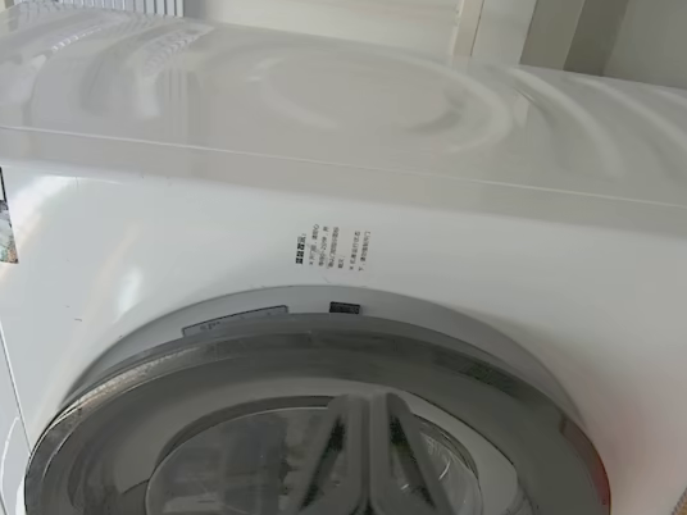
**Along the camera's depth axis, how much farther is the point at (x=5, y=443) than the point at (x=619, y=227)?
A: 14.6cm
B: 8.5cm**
B

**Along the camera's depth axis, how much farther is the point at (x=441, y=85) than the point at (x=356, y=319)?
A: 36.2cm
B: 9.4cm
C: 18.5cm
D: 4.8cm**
A

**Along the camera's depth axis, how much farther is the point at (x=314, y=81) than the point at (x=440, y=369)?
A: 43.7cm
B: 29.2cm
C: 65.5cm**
B

